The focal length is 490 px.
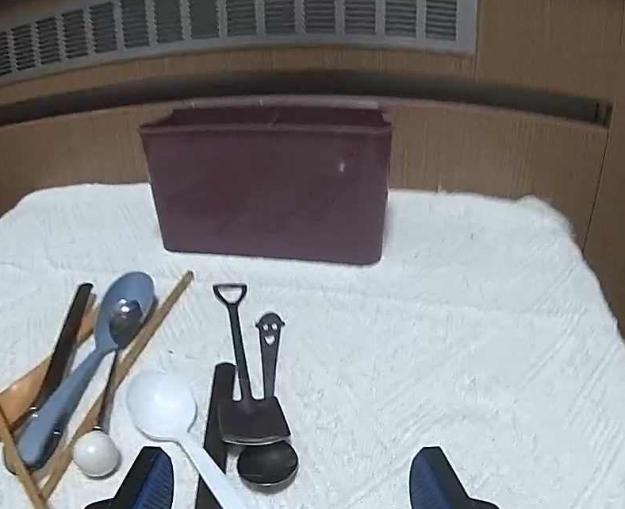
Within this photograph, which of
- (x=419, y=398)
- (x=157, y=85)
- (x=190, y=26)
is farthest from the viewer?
(x=157, y=85)

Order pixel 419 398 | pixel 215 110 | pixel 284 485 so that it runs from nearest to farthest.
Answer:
pixel 284 485 → pixel 419 398 → pixel 215 110

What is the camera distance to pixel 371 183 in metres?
0.339

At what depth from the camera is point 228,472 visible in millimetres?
206

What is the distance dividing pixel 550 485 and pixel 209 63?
0.459 meters

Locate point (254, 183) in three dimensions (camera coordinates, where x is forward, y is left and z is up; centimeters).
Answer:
(34.9, 4.1, 5.2)

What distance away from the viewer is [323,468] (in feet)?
0.682

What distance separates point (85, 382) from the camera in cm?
25.0

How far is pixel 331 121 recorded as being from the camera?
39.0cm

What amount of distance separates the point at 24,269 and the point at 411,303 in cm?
32.4

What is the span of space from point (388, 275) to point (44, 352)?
0.246 metres

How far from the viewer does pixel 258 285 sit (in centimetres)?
34.4

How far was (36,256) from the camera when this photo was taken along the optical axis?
0.398 metres

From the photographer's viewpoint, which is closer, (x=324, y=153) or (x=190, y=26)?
(x=324, y=153)

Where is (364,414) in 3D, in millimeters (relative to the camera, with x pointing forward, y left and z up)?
(238, -27, -80)

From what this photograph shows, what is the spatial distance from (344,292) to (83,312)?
0.181 m

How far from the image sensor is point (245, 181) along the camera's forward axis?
349 millimetres

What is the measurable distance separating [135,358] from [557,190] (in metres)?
0.437

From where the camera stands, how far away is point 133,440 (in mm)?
222

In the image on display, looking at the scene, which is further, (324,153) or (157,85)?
(157,85)

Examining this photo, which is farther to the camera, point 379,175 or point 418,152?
point 418,152

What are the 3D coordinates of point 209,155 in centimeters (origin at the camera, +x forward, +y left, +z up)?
(34.4, 7.3, 7.3)

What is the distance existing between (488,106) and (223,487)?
42.3 centimetres
